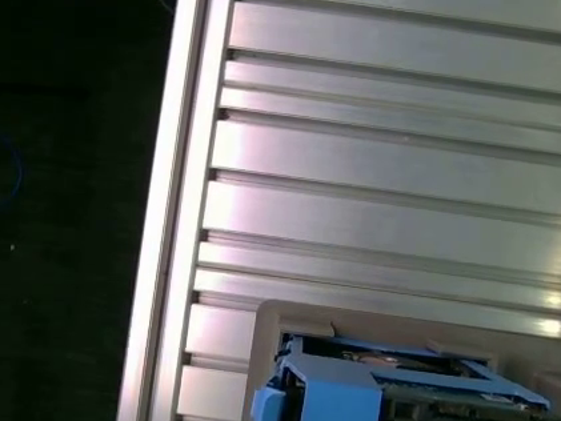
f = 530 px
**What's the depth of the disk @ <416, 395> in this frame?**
18.1 centimeters from the camera.

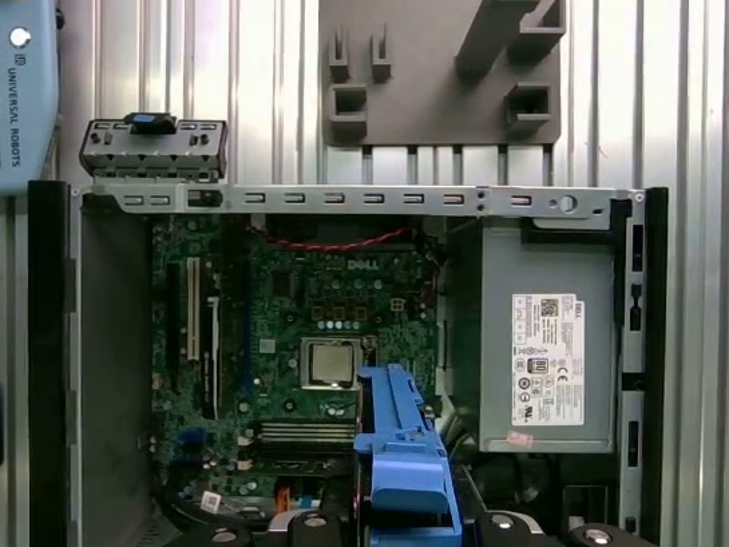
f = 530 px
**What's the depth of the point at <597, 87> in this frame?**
46.3 centimeters from the camera.

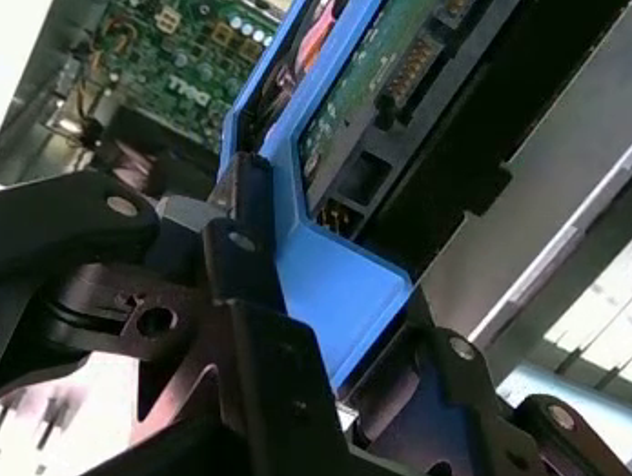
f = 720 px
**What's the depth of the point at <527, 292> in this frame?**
33.8 centimeters from the camera.

